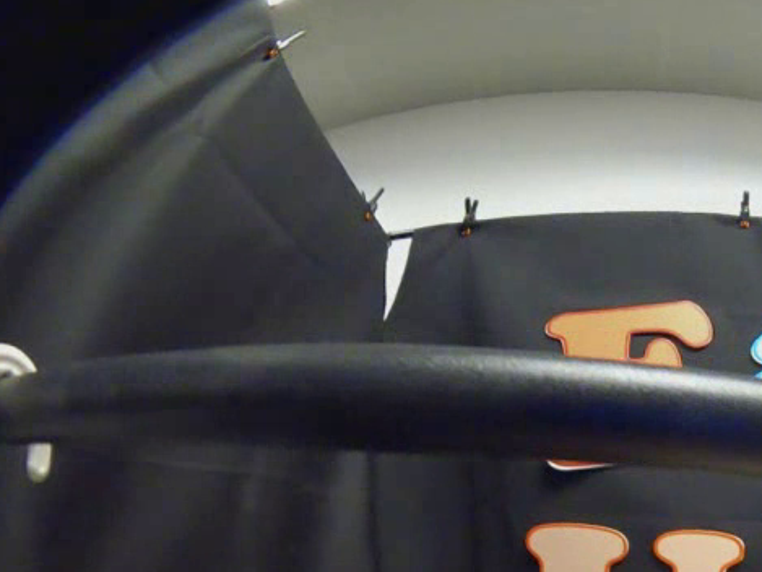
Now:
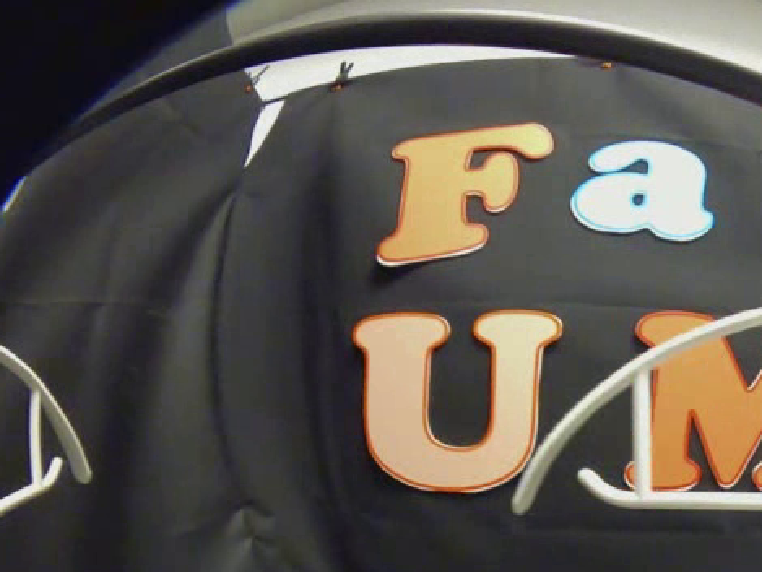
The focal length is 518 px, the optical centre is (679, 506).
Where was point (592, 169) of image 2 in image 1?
[756, 362]
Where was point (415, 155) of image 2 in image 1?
[570, 334]
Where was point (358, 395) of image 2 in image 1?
out of view
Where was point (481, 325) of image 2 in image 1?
[662, 544]
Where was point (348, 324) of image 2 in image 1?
[519, 527]
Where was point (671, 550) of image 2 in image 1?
out of view
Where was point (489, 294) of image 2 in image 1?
[666, 507]
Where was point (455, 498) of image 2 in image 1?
out of view
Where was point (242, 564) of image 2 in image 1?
out of view
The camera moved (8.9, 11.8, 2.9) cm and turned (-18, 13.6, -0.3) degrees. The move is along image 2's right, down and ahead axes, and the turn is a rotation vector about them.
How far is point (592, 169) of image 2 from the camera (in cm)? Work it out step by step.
In image 1: (756, 362)
Lens distortion: too large to triangulate
Estimated depth ≈ 65.6 cm
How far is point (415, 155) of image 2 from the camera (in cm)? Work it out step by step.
In image 1: (570, 334)
Lens distortion: too large to triangulate
Estimated depth ≈ 58.5 cm
